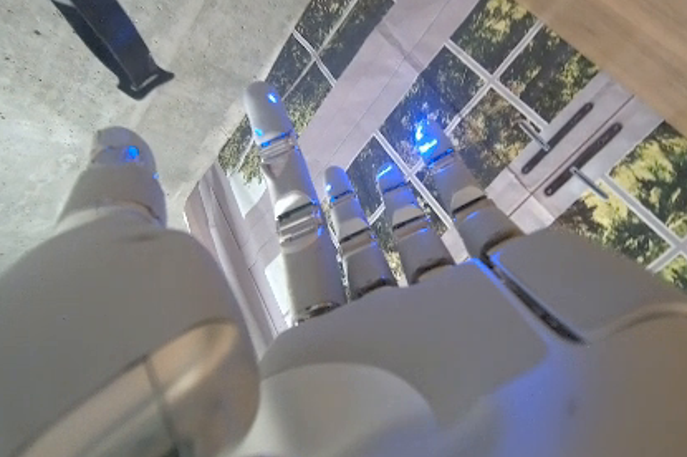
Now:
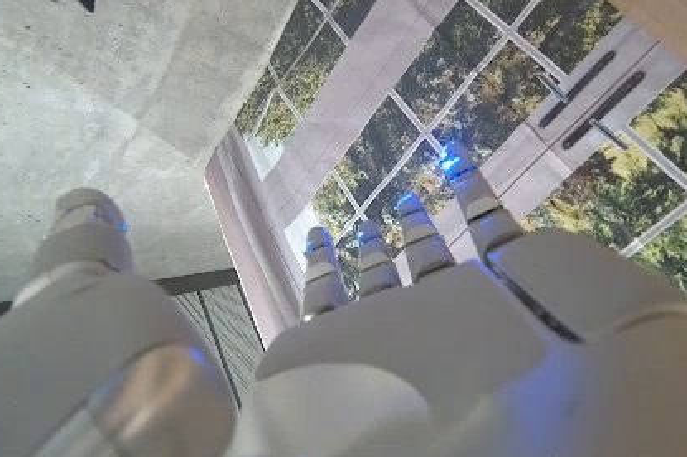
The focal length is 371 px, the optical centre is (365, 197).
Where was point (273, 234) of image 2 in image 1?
[253, 272]
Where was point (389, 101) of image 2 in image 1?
[374, 142]
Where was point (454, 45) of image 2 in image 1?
[438, 90]
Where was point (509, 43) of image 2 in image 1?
[491, 91]
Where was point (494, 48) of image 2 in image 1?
[476, 95]
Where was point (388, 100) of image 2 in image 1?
[373, 140]
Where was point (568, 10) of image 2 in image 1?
[547, 63]
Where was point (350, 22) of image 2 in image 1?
[336, 63]
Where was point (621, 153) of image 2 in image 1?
[602, 202]
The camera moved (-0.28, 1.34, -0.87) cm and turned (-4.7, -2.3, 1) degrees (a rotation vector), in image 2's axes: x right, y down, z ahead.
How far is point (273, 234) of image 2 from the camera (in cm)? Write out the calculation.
Same point in image 1: (253, 272)
Lens distortion: small
Without the rotation = (253, 272) rotated by (4.7, 2.3, -1) degrees = (271, 242)
Shift in y = 242 - 234 = 8 px, too small to triangulate
Depth ≈ 88.8 cm
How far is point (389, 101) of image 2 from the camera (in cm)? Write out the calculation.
Same point in image 1: (374, 142)
Lens distortion: small, but non-square pixels can throw off triangulation
Depth ≈ 70.7 cm
